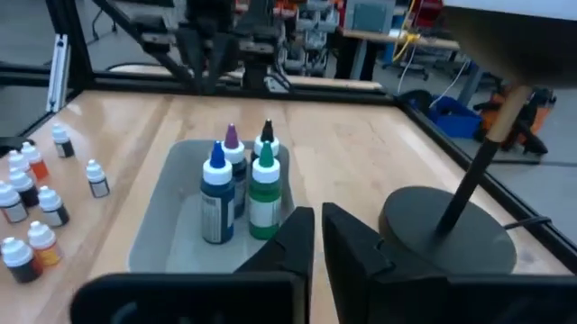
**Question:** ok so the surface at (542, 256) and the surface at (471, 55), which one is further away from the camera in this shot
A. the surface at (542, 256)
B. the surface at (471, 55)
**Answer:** A. the surface at (542, 256)

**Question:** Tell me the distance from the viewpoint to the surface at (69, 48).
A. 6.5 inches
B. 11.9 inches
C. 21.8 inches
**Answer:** C. 21.8 inches

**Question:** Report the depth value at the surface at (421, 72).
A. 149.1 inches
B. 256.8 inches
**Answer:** A. 149.1 inches

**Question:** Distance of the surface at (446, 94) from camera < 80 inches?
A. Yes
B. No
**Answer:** B. No

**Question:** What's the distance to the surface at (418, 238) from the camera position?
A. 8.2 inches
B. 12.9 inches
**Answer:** B. 12.9 inches

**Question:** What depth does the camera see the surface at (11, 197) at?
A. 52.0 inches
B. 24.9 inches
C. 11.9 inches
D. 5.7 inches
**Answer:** C. 11.9 inches

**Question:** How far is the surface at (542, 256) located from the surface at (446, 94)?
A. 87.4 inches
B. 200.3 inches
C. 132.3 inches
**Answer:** C. 132.3 inches

